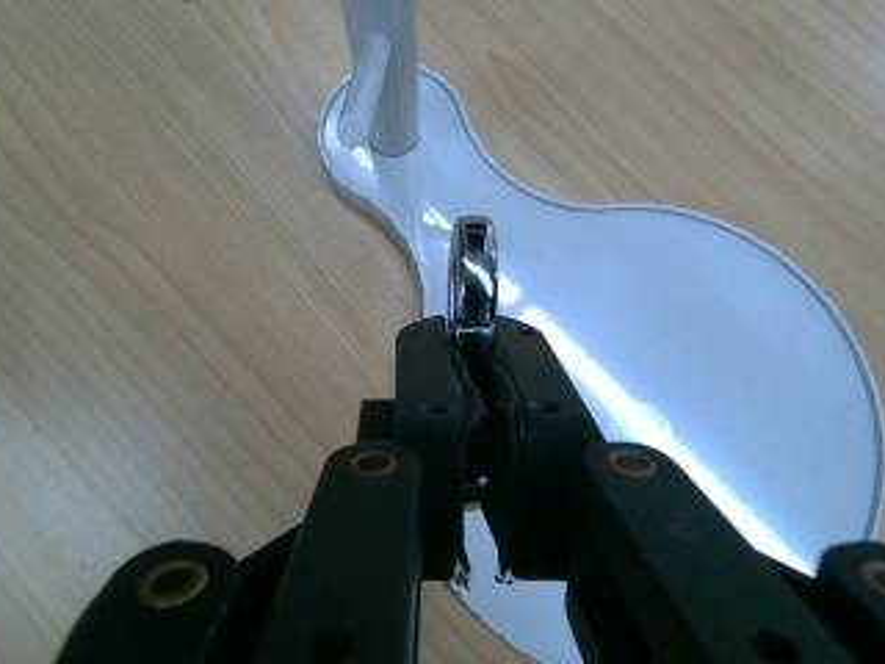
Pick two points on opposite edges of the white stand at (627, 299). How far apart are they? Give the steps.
Actual size ~ 25.4 cm
Edges: (333, 91), (883, 481)
Size in pixels = sqrt((883 - 333)**2 + (481 - 91)**2) = 674 px
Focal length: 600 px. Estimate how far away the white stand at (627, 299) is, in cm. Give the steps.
Distance = focal length * actual size / size in pixels = 600 * 25.4 / 674 = 22.6 cm
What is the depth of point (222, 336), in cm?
23.4
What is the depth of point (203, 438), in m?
0.229
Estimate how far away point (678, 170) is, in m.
0.239
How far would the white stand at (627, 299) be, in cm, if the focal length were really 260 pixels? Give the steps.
Distance = focal length * actual size / size in pixels = 260 * 25.4 / 674 = 9.8 cm
